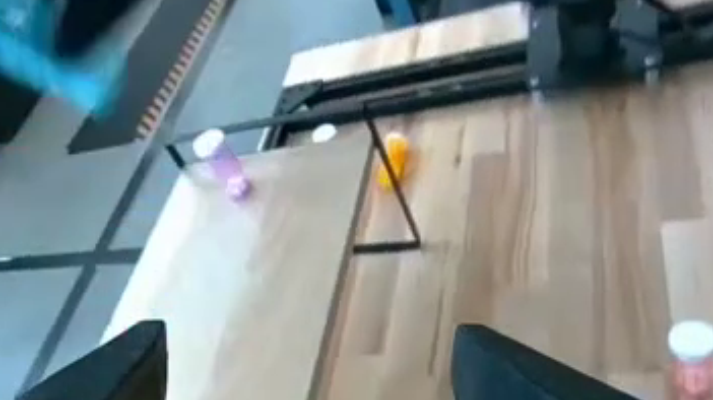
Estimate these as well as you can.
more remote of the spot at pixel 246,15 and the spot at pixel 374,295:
The spot at pixel 246,15.
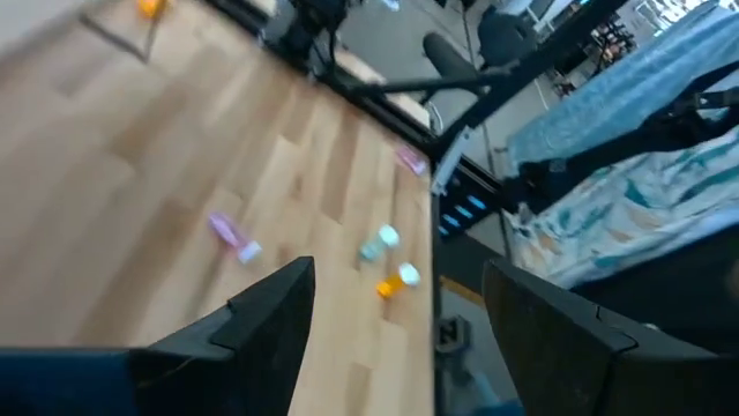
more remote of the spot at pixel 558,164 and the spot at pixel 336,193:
The spot at pixel 558,164.
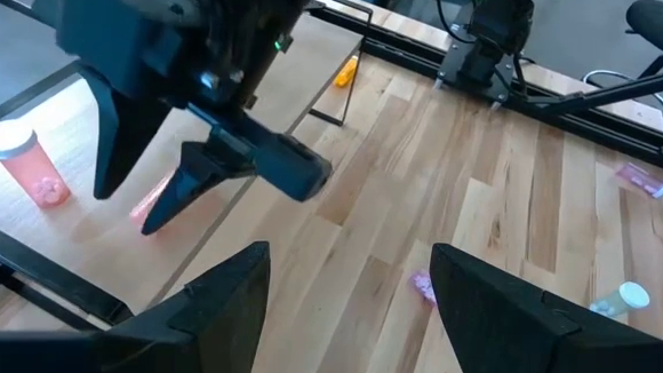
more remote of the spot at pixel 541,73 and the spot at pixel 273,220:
The spot at pixel 541,73.
